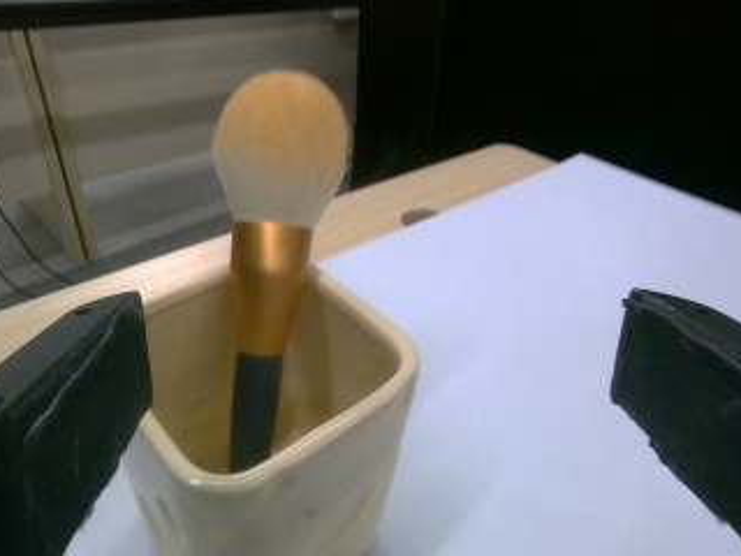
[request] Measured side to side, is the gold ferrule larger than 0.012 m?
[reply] yes
